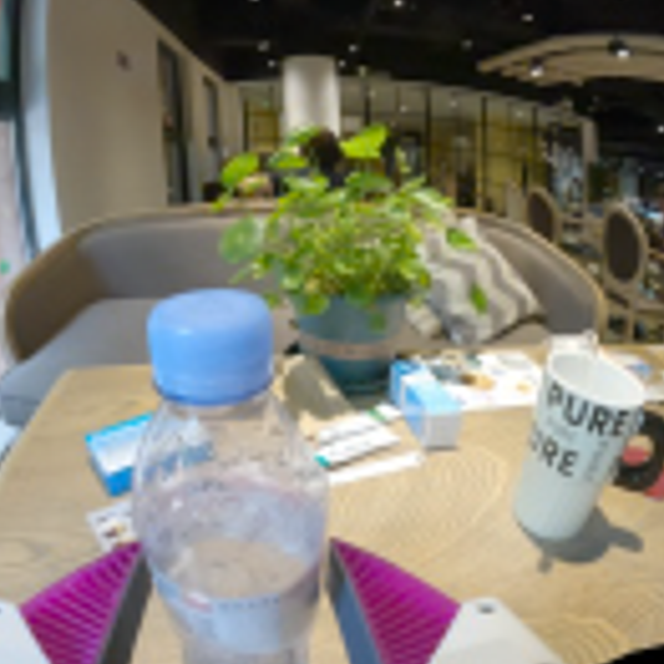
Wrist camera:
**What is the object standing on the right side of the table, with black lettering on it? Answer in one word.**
Mug

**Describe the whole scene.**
A wooden table in a lounge-like room holds a clear plastic bottle, a potted plant, a white mug and some small boxes and papers. Behind it is a curved grey sofa with a patterned cushion, and further back are chairs and glass panels under a dark ceiling. Purple ribbed gripper fingers reach in from the bottom of the picture.

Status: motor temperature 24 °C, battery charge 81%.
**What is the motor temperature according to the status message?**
24 °C

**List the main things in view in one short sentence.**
There is a bottle, a potted plant, a mug, small boxes, papers, a table, a sofa, a cushion and some chairs.

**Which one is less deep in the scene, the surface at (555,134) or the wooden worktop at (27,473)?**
wooden worktop at (27,473)

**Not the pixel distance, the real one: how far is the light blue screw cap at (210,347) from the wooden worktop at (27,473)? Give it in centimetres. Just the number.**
37.6

